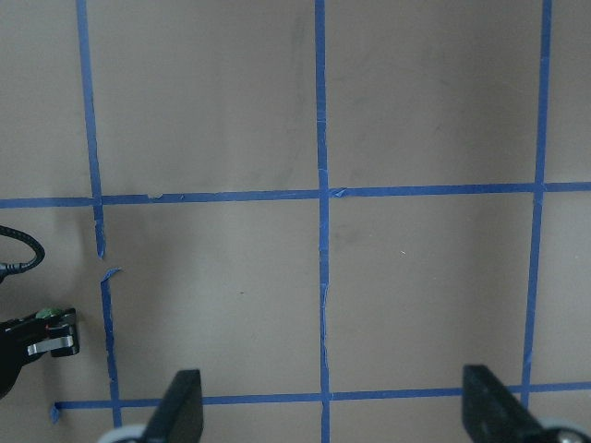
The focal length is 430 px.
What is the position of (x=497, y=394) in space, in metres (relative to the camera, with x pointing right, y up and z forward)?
(0.058, -0.049, 0.123)

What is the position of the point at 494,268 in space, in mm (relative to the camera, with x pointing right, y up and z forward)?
(222, -51, 482)

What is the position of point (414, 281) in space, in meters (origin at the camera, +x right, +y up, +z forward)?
(0.132, -0.065, 0.482)

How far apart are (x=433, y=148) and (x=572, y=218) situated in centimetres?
17.7

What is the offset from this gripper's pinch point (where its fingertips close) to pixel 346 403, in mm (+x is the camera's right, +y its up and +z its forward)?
(46, -155, 343)

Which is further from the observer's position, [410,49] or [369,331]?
[369,331]

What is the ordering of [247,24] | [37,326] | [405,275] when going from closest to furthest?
[37,326] < [247,24] < [405,275]

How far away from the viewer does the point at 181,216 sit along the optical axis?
46.5 centimetres

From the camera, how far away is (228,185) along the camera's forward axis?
461 mm

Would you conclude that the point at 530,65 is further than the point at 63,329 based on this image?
Yes

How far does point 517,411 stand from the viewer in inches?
4.48

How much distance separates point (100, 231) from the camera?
18.32 inches

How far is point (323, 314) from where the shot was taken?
0.486m

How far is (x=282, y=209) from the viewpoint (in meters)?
0.466

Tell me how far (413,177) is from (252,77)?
200mm

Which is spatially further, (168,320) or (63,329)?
(168,320)

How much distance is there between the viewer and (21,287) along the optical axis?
0.473m

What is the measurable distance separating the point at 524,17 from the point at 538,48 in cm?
3.5

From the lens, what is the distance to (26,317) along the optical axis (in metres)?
0.472

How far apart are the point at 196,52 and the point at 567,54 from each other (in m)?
0.386

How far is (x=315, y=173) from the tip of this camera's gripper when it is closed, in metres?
0.321

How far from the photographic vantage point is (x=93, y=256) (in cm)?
47.0

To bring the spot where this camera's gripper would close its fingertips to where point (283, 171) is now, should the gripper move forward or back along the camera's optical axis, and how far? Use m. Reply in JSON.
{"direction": "forward", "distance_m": 0.299}

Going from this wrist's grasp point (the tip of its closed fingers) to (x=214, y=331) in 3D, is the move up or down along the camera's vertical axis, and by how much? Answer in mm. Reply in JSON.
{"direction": "down", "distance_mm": 66}

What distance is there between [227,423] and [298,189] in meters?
0.287

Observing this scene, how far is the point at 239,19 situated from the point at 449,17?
0.214 metres

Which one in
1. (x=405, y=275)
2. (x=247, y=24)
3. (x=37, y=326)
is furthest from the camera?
(x=405, y=275)
